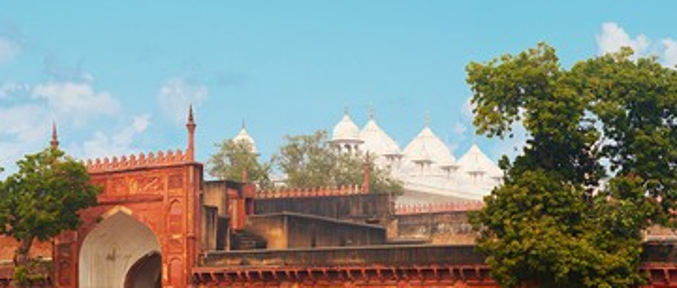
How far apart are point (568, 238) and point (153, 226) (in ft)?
50.9

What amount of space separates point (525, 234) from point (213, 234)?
12.8 metres

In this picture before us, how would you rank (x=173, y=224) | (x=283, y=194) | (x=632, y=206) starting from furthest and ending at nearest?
(x=283, y=194)
(x=173, y=224)
(x=632, y=206)

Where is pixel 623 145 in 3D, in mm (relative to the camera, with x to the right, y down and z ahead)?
(7461, 52, 39940)

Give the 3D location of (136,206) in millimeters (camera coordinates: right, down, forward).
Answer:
(-6408, 1966, 47877)

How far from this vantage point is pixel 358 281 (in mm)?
42987

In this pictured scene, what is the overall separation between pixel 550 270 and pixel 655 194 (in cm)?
433

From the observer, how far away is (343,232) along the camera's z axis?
50.3m

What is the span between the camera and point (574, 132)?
3910cm

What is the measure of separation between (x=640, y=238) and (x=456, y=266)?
515 centimetres

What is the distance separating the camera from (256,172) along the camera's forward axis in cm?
7291

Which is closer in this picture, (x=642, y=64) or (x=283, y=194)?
(x=642, y=64)

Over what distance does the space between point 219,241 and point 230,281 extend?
2.35 metres

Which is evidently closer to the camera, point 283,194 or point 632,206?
point 632,206

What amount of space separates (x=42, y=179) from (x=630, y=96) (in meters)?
18.4

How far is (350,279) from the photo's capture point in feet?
141

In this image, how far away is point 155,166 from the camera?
47.5 m

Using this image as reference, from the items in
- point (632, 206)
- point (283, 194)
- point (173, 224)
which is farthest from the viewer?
point (283, 194)

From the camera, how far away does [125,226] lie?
49.6 metres

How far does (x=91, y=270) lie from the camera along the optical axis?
49.8m

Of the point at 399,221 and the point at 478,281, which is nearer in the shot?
the point at 478,281

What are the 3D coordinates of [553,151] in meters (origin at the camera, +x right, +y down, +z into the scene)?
(5.67, 0.20, 40.14)

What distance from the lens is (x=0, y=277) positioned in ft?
168
